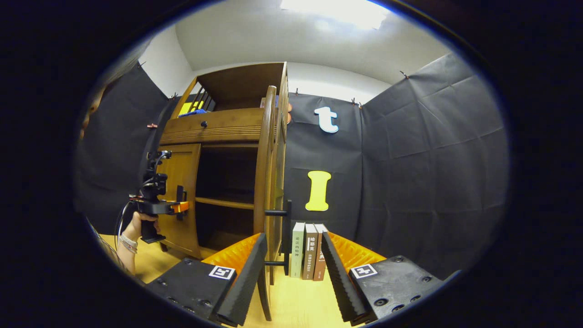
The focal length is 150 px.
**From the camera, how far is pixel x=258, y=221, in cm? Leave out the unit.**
14.0

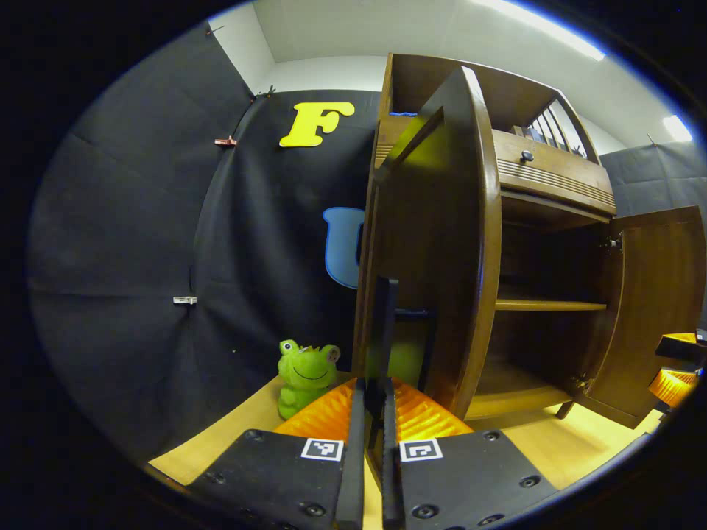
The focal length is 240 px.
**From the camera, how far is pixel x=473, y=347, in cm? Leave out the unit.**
10.3

